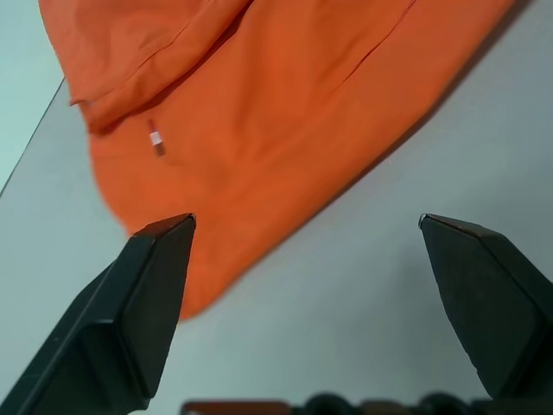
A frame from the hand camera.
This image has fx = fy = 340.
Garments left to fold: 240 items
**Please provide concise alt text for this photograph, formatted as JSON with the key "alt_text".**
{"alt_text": "An orange fabric item lies on a pale grey surface beneath the two open dark jaws of a gripper."}

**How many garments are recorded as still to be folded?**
240 items

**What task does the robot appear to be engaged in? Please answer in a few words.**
Handling or folding a garment

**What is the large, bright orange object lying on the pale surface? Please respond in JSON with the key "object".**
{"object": "piece of fabric, likely a garment"}

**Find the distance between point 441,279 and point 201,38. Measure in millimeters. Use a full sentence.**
The Euclidean distance from point 441,279 to point 201,38 measures 194 mm.

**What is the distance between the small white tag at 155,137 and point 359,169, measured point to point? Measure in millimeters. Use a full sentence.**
The small white tag at 155,137 and point 359,169 are 133 mm apart.

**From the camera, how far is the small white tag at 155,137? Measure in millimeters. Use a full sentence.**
Along the camera's viewing axis, the small white tag at 155,137 is 219 mm out.

